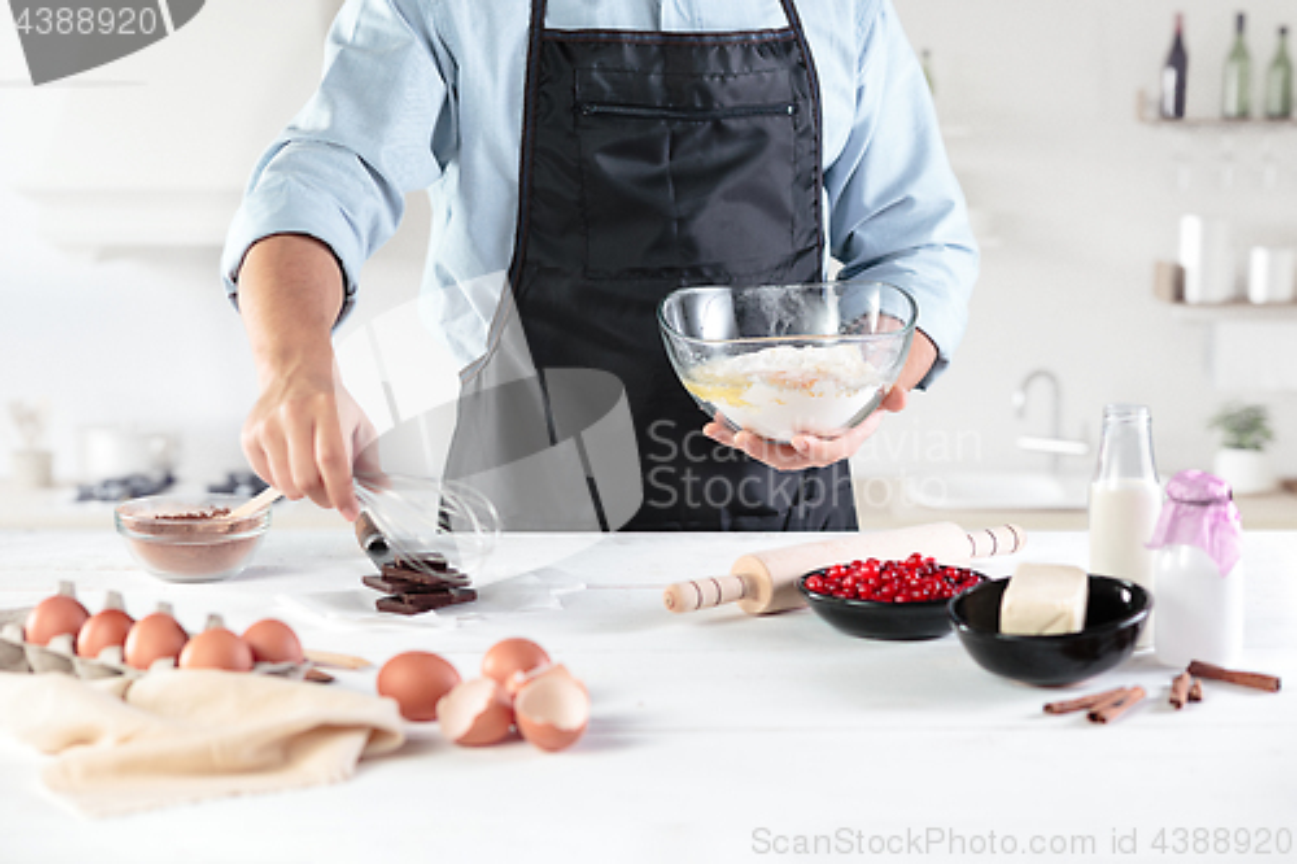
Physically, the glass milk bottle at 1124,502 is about 0.19 m in length.
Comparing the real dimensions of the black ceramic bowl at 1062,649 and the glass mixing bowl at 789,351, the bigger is the glass mixing bowl.
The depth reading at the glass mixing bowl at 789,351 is 1.58 m.
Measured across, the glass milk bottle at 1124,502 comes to 0.06 m.
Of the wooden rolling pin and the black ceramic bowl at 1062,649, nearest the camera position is the black ceramic bowl.
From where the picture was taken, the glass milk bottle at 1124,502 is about 1.47 m away.
